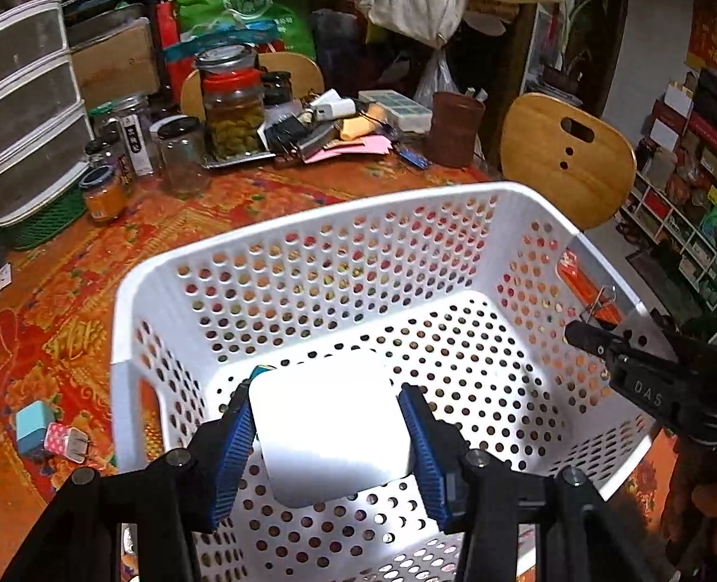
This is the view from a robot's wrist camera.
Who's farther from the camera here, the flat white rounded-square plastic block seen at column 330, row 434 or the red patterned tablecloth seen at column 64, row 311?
The red patterned tablecloth
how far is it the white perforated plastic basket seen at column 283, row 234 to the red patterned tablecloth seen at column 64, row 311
0.317 metres
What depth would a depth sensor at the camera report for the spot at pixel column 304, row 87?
0.809 metres
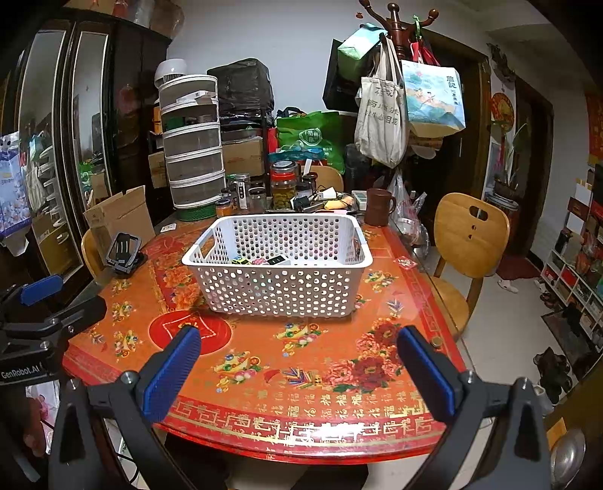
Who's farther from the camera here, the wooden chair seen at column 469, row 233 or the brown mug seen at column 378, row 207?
The wooden chair
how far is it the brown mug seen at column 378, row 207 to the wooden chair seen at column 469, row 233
0.532 metres
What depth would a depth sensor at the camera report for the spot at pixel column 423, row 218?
1.130 metres
